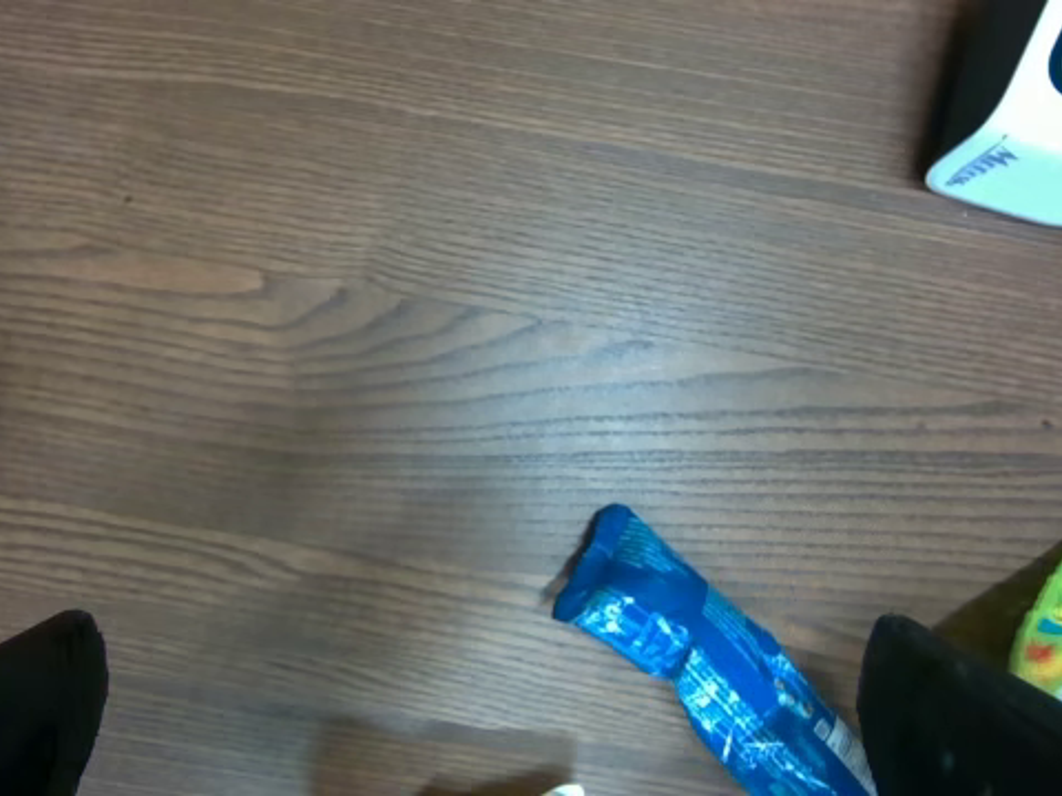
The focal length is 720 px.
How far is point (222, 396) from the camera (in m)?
0.34
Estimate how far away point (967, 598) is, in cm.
34.5
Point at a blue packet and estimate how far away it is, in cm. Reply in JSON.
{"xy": [636, 598], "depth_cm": 30.7}
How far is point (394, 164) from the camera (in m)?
0.34
